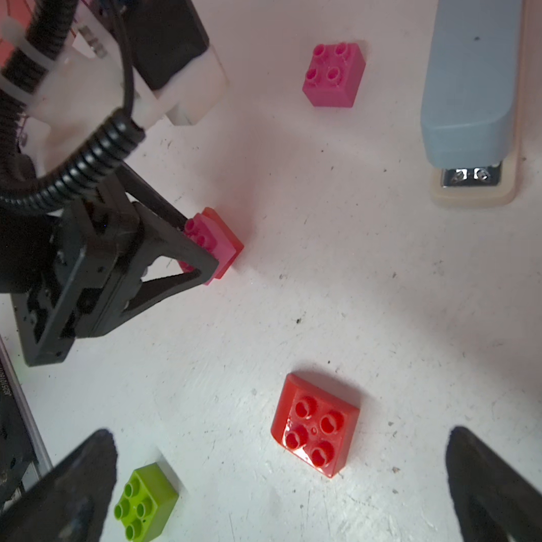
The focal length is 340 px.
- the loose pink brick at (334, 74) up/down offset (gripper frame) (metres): 0.09 up
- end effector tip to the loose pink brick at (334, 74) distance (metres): 0.21
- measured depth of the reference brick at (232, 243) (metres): 0.24
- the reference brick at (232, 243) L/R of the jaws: left
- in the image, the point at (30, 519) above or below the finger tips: below
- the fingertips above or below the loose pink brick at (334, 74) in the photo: below
